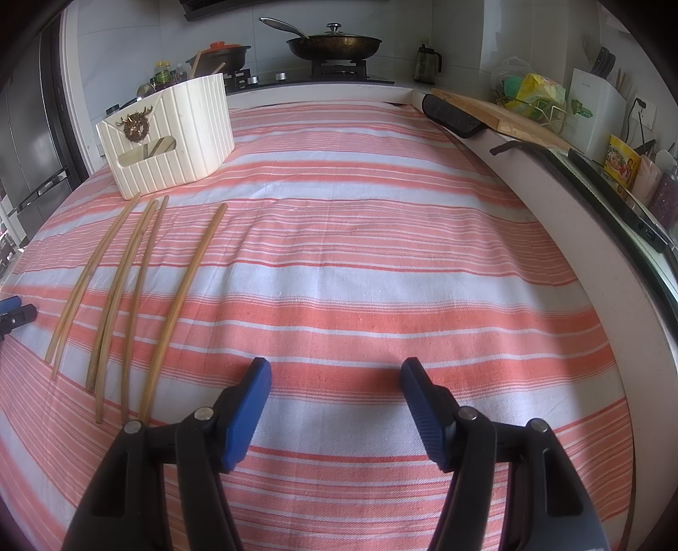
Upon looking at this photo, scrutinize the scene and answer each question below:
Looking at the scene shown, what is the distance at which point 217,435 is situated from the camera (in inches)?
2.56

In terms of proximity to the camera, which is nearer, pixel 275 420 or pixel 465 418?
pixel 465 418

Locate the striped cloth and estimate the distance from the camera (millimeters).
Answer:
(360, 262), 165 millimeters

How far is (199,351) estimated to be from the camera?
0.417 ft

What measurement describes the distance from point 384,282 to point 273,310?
67 millimetres

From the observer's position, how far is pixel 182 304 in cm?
14.7

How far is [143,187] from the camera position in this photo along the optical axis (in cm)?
24.9

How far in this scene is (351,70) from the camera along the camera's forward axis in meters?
0.624

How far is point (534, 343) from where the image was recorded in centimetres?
12.1

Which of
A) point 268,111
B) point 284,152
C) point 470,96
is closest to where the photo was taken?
point 284,152

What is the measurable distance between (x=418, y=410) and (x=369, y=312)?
64mm

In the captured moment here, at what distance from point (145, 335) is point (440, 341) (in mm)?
176

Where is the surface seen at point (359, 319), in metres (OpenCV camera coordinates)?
(0.013, 0.014, 0.138)

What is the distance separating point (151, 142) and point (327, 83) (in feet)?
1.709

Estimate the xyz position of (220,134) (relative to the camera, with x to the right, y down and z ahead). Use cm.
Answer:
(-14.7, -20.3, 26.6)

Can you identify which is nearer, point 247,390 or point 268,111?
point 247,390

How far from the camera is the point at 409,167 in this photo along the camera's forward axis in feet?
0.856

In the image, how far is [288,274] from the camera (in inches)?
6.27
